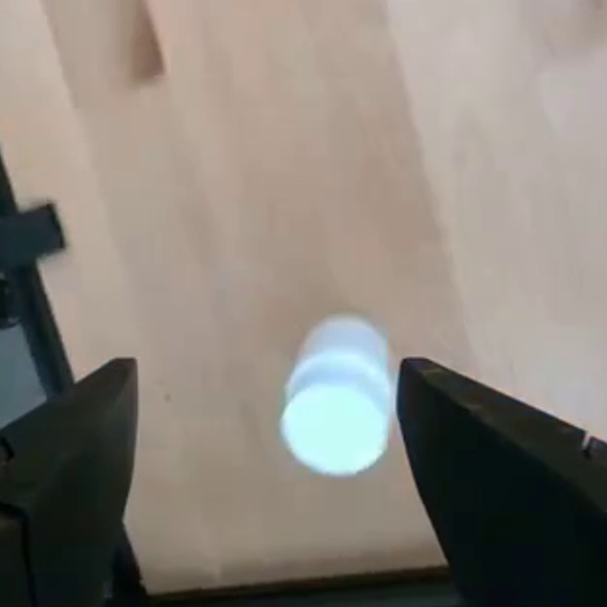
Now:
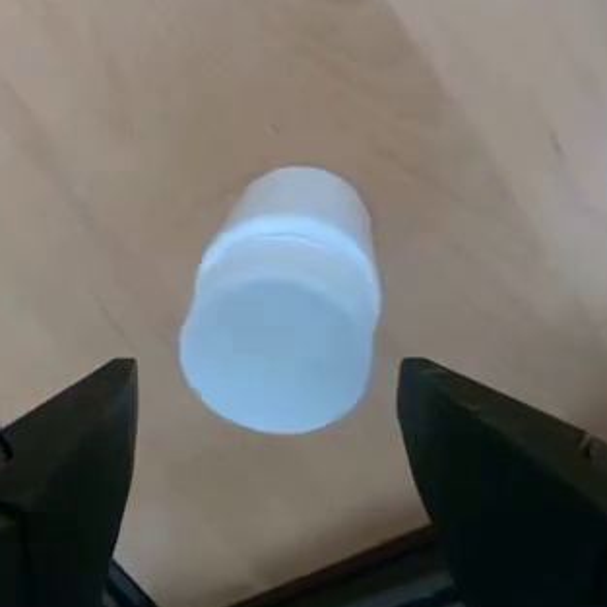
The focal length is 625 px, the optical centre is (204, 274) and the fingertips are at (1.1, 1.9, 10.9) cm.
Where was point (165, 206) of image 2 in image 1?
[270, 313]
